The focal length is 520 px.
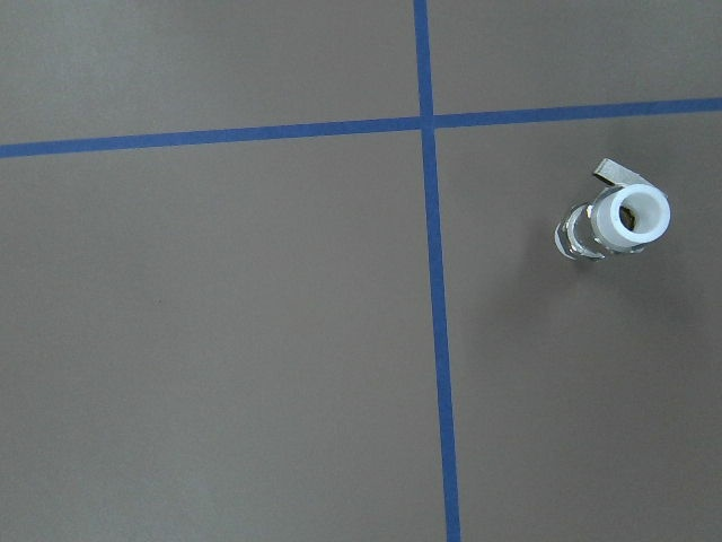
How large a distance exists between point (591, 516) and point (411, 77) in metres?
0.345

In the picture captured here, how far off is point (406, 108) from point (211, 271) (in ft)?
0.623

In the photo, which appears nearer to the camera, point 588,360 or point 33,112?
point 588,360

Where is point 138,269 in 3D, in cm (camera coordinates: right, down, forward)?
(-16.7, -0.3, 39.4)

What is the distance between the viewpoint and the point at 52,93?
403mm

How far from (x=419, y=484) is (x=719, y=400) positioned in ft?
0.734

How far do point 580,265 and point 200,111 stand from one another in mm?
306

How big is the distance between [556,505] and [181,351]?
294 millimetres

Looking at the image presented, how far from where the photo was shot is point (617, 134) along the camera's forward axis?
0.386 meters

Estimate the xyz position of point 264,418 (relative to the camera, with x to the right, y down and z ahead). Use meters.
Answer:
(-0.071, 0.106, 0.384)

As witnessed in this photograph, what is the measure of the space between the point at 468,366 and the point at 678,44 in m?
0.285

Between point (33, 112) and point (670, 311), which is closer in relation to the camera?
point (670, 311)

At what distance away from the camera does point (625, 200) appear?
0.300 m

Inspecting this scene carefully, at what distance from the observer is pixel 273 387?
0.385 meters

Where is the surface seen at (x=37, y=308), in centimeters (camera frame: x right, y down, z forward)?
(-24.4, 2.7, 39.5)

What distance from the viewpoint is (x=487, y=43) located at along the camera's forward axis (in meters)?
0.392

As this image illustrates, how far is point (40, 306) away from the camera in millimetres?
395

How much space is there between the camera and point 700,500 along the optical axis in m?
0.370

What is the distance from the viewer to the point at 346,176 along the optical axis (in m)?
0.391

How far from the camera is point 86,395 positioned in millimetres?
390
